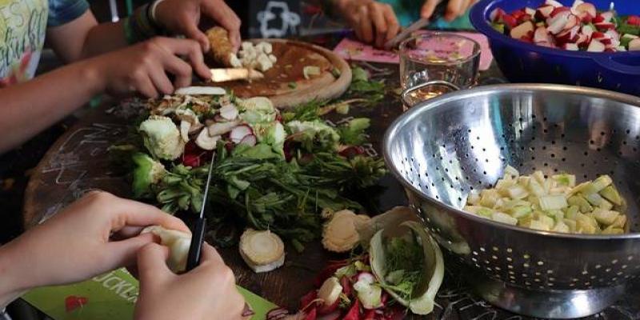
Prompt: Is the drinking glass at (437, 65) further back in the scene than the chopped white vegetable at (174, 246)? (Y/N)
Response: Y

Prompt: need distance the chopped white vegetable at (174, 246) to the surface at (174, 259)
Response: Approximately 1.2 centimetres

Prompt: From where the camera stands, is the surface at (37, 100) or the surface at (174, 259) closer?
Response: The surface at (174, 259)

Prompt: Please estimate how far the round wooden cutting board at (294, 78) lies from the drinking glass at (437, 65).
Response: Approximately 22.1 centimetres

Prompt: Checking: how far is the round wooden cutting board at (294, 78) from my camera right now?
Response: Approximately 127.9 centimetres

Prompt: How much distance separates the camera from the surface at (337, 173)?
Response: Approximately 100.3 centimetres

